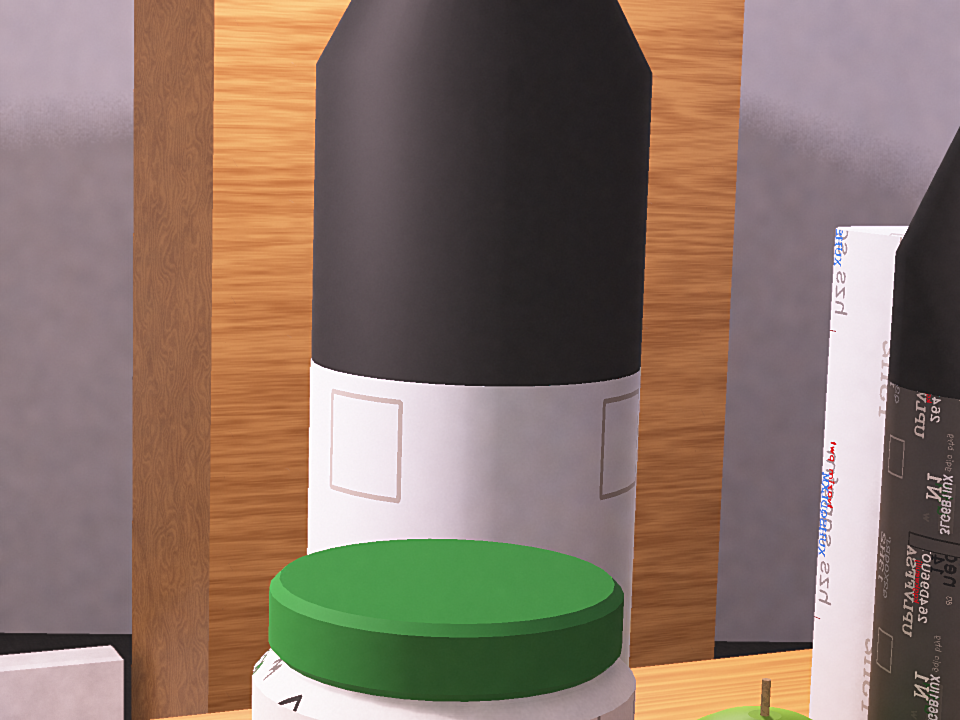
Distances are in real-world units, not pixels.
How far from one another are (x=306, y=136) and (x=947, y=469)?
4.860 feet

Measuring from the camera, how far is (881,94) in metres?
3.364

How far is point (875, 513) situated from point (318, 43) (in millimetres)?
1392

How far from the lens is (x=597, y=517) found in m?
0.480

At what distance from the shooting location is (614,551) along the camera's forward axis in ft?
1.602

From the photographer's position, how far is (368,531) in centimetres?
47.5

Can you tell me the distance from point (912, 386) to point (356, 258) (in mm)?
158

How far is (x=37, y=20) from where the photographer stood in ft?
10.706

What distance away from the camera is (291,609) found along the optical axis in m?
0.364

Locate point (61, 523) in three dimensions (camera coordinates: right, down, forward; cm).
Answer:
(-75.2, 29.4, 338.8)

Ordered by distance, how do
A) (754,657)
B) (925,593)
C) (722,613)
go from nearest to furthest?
(925,593) → (754,657) → (722,613)

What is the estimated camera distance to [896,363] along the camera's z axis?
523 millimetres

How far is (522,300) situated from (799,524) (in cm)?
307.7

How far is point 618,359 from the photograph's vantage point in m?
0.480

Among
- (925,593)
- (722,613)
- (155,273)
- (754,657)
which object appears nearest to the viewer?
(925,593)

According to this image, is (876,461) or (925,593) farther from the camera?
(876,461)

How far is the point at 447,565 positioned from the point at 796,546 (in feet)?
10.329

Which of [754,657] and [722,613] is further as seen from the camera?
[722,613]

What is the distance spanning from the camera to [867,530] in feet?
2.027

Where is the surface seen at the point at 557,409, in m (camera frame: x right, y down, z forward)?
(0.019, 0.012, 0.467)

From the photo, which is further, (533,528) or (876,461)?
(876,461)

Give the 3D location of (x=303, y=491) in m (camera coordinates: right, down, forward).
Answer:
(-0.186, 0.138, 1.983)

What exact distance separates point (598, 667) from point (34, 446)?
3.111 meters
